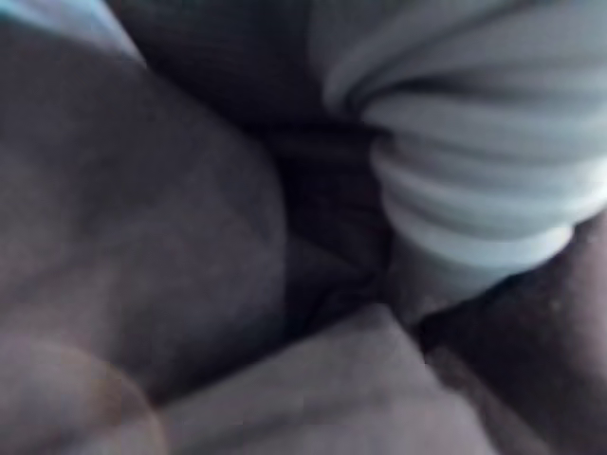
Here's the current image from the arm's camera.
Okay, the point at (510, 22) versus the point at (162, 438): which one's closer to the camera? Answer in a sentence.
The point at (510, 22) is the nearer one.
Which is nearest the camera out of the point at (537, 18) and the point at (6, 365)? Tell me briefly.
The point at (537, 18), I think.
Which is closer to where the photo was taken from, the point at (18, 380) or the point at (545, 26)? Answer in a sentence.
The point at (545, 26) is the nearer one.
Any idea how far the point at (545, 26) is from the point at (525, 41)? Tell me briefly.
Just about 0.006 m.
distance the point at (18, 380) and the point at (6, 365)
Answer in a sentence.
My estimate is 0.008 m.
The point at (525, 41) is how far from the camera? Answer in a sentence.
I'd estimate 0.087 m.
